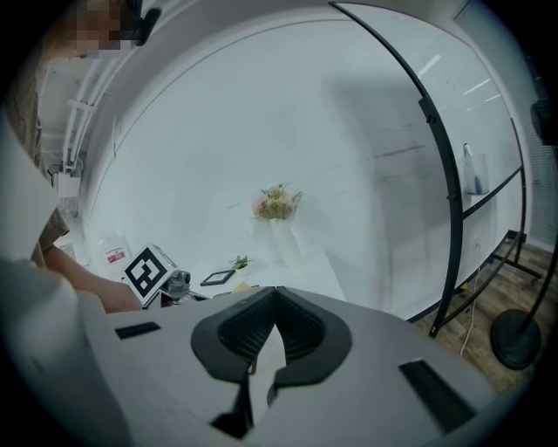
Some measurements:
### What's the range from the camera to the point at column 288, row 332 (millimeters)? Tell me briefly.
About 85 millimetres.

### Depth to the point at column 196, row 201, please. [millimeters] Answer in a sentence.
The point at column 196, row 201 sits about 619 millimetres away.

### What is the distance between the camera and the point at column 217, row 105 (millimeters)? Tell me briefly.
Somewhere near 524 millimetres.

### Work out which of the point at column 204, row 139 and the point at column 164, row 229 is closer to the camera. Answer in a sentence.
The point at column 204, row 139 is nearer the lens.

### what is distance of the point at column 353, row 276 to the camera
[millimeters] Tell me briefly.
Depth: 545 millimetres.

### The point at column 366, row 301 to the point at column 217, row 105, how far (millimeters)? Tell me briefly.
1298 millimetres or so.

